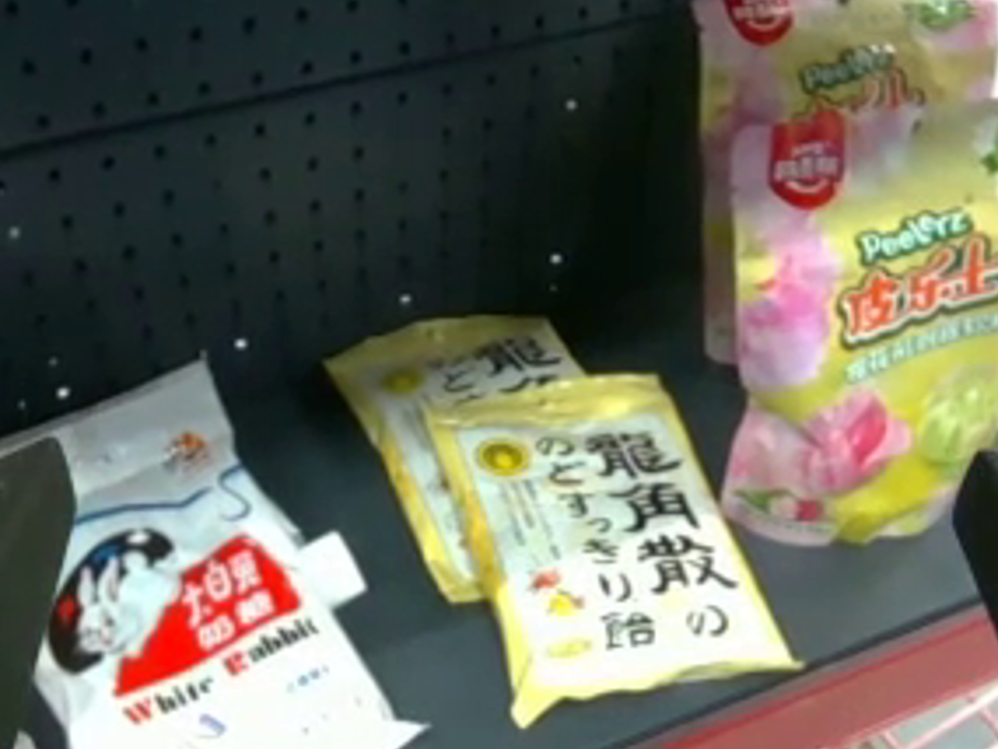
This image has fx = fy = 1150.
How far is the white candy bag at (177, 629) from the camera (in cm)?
47.7
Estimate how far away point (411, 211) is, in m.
0.60
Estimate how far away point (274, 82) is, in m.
0.53
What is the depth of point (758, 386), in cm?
51.5
